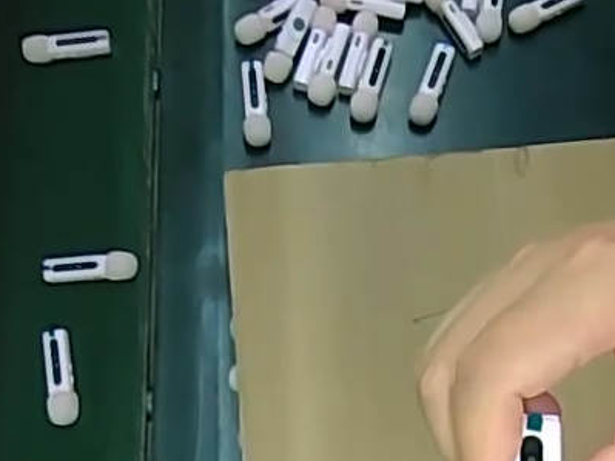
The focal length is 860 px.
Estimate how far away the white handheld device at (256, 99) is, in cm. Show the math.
Opposite edges: (255, 59), (258, 149)
True size ~ 6.6 cm
Apparent size = sqrt((258 - 255)**2 + (149 - 59)**2) = 90 px
Distance from the camera = focal length * true size / apparent size = 860 * 6.6 / 90 = 63.1 cm
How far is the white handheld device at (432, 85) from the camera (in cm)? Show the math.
Opposite edges: (446, 42), (417, 128)
True size ~ 6.8 cm
Apparent size = sqrt((446 - 417)**2 + (128 - 42)**2) = 91 px
Distance from the camera = focal length * true size / apparent size = 860 * 6.8 / 91 = 64.3 cm
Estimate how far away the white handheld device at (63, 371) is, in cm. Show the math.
Opposite edges: (55, 327), (63, 427)
True size ~ 6.9 cm
Apparent size = sqrt((63 - 55)**2 + (427 - 327)**2) = 100 px
Distance from the camera = focal length * true size / apparent size = 860 * 6.9 / 100 = 59.3 cm
